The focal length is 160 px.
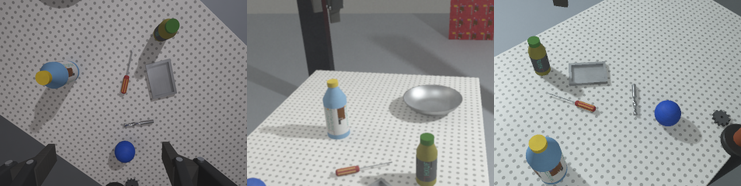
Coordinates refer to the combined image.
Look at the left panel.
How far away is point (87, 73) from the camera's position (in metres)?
0.500

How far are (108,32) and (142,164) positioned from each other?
17.79 inches

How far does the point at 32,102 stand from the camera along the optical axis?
1.711ft

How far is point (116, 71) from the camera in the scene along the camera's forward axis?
498mm

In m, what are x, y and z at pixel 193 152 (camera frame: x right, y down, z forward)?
(0.241, 0.203, 0.553)

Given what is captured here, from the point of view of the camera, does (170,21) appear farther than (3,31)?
No

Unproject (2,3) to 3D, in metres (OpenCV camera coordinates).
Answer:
(-0.344, -0.254, 0.460)

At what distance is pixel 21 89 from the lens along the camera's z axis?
513 mm

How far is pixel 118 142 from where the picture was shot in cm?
54.8

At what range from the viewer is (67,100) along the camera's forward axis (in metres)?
0.519

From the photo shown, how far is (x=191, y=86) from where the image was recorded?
505 millimetres

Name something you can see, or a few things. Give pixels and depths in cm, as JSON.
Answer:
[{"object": "bottle", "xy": [166, 30], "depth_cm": 36.3}, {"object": "screwdriver", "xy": [126, 79], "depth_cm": 48.6}, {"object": "gear", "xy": [131, 182], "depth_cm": 56.9}, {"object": "tray", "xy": [161, 78], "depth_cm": 49.8}, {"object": "ball", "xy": [124, 151], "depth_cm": 48.7}]

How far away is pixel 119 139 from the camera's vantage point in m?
0.546

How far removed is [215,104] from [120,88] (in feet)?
1.008

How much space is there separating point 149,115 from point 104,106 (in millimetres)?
150

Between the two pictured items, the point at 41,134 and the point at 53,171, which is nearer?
the point at 41,134

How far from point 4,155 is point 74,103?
4.022ft

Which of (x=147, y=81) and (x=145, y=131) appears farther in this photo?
(x=145, y=131)
